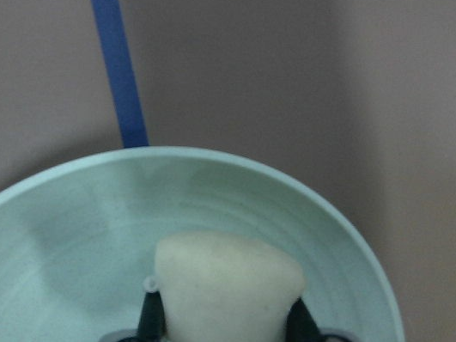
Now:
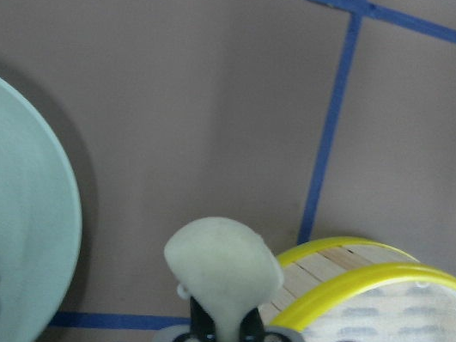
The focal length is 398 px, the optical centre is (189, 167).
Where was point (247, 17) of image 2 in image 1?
out of view
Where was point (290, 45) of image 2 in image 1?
out of view
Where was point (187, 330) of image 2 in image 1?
on the gripper
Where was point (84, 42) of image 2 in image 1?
[291, 59]
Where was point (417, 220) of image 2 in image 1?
out of view
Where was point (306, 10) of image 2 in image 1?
out of view
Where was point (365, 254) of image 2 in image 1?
out of view
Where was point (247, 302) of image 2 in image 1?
on the gripper
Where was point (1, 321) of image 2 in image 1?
out of view
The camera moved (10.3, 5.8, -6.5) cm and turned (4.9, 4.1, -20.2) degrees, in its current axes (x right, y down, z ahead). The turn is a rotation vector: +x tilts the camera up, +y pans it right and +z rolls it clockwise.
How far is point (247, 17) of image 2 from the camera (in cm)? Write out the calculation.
Match in image 1: out of view, so can't triangulate
Depth ≈ 25.9 cm
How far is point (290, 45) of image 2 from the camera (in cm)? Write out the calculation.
Match in image 1: out of view, so can't triangulate
Depth ≈ 26.9 cm
